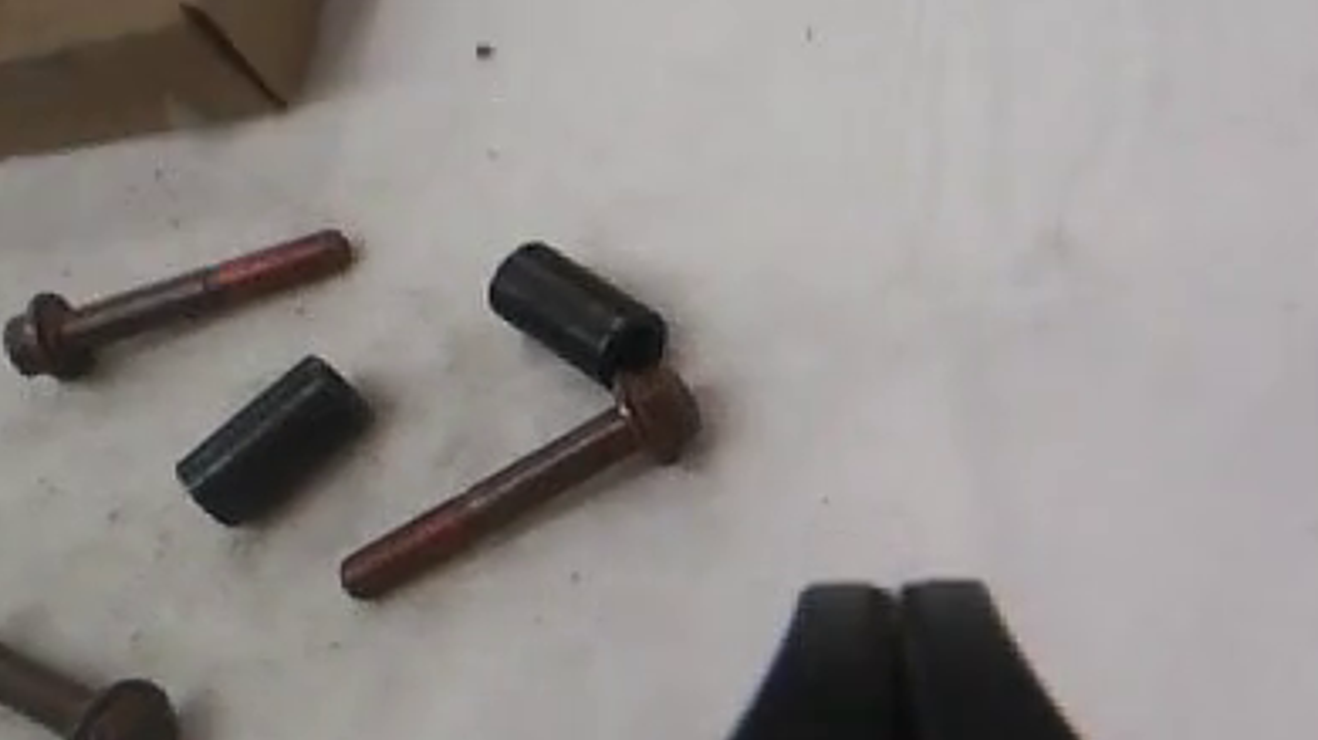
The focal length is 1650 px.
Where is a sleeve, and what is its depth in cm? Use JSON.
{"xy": [576, 309], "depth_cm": 32.4}
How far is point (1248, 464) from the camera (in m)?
0.286
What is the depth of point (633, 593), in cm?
30.7
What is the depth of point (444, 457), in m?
0.334
